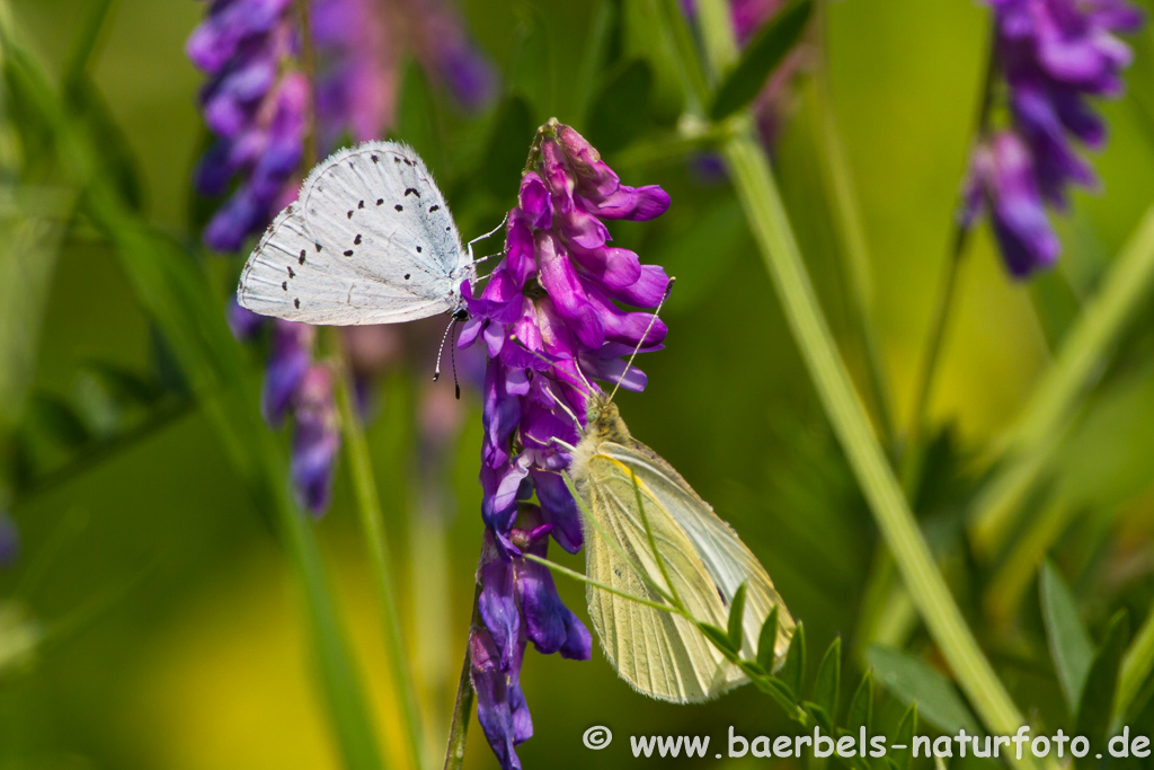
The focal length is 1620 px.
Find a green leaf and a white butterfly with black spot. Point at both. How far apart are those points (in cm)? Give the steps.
Green leaf: pixel (1065, 635), depth ≈ 12.9 cm
White butterfly with black spot: pixel (362, 246), depth ≈ 12.2 cm
Gap across the image ≈ 6.3 cm
Depth gap = 12.9 - 12.2 = 0.7 cm
Distance = √(gap across the image² + depth gap²) = √(6.3² + 0.7²) = 6.3 cm
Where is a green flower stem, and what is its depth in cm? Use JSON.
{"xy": [852, 238], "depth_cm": 16.7}
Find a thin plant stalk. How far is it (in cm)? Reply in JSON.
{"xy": [946, 298], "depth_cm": 16.0}
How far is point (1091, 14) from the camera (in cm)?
16.1
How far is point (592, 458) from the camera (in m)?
0.122
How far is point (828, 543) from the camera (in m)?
0.178
